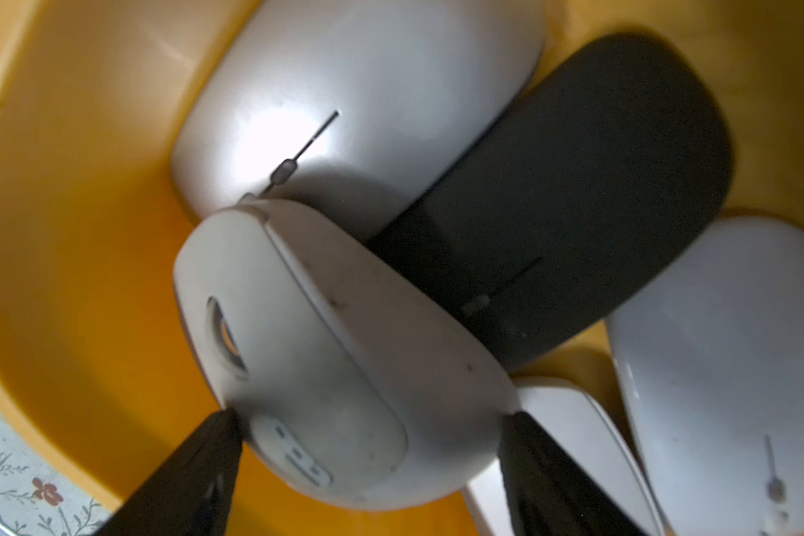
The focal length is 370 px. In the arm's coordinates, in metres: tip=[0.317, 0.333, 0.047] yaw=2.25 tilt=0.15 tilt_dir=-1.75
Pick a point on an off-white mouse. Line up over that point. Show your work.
Off-white mouse: pixel (335, 353)
Going straight down, the gripper lands at: (378, 431)
Error right in the image: about -0.009 m
Error up in the image: about 0.028 m
Image right, in the arm's axes = (cos(yaw), sin(yaw)) = (cos(2.25), sin(2.25)) = (-0.628, 0.778)
Image up, in the arm's axes = (-sin(yaw), cos(yaw)) = (-0.778, -0.628)
Move = error right * image right + error up * image up = -0.009 * (-0.628, 0.778) + 0.028 * (-0.778, -0.628) = (-0.016, -0.025) m
Target = tip + move = (0.317, 0.333) + (-0.016, -0.025) = (0.301, 0.308) m
Length of the move = sqrt((-0.016)^2 + (-0.025)^2) = 0.030 m
Already lined up (within 0.02 m)? 0.030 >= 0.02, so no
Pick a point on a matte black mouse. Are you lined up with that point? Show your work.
Matte black mouse: pixel (573, 195)
Going straight down, the gripper lands at: (378, 431)
Error right in the image: about 0.047 m
Error up in the image: about 0.055 m
Image right, in the arm's axes = (cos(yaw), sin(yaw)) = (cos(2.25), sin(2.25)) = (-0.628, 0.778)
Image up, in the arm's axes = (-sin(yaw), cos(yaw)) = (-0.778, -0.628)
Move = error right * image right + error up * image up = 0.047 * (-0.628, 0.778) + 0.055 * (-0.778, -0.628) = (-0.072, 0.002) m
Target = tip + move = (0.317, 0.333) + (-0.072, 0.002) = (0.245, 0.335) m
Length of the move = sqrt((-0.072)^2 + 0.002^2) = 0.072 m
Lined up (within 0.02 m)? 0.072 >= 0.02, so no
